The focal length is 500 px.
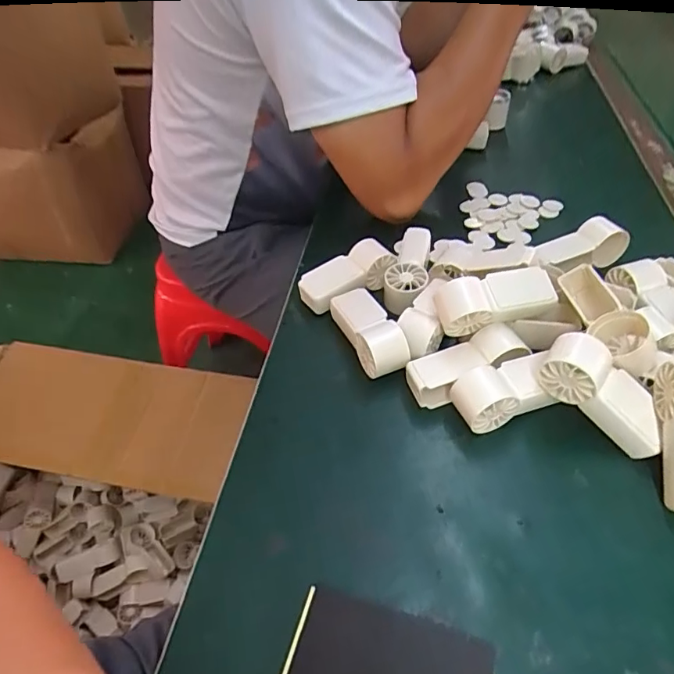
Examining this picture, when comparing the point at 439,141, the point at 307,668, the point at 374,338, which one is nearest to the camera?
the point at 307,668

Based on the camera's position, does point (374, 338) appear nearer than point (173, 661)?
No

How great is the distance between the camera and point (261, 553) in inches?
12.25

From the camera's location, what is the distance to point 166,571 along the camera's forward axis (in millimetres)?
773

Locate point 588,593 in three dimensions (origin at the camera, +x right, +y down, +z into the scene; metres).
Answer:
(0.144, 0.147, 0.288)

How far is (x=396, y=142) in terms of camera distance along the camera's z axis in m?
0.48

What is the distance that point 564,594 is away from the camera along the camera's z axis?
0.944 ft

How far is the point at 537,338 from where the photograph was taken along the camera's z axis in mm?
416

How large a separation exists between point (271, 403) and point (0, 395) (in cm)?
59.9

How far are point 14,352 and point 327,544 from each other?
71.6 cm

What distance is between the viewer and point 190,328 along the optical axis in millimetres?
931

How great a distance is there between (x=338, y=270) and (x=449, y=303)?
13.4 centimetres

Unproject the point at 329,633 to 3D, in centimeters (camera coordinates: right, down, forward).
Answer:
(-0.4, 16.4, 27.7)

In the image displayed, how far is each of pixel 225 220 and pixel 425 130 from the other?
298mm

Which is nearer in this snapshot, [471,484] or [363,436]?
[471,484]

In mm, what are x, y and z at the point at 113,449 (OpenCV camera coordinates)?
(-323, 162, 726)

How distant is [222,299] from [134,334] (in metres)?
0.72

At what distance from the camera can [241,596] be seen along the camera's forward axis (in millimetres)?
293

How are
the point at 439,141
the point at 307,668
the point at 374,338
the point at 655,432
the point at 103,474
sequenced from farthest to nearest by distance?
the point at 103,474
the point at 439,141
the point at 374,338
the point at 655,432
the point at 307,668

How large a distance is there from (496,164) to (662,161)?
21.1cm

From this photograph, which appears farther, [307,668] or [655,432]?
[655,432]

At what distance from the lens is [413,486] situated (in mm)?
342

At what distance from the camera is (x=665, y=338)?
385mm
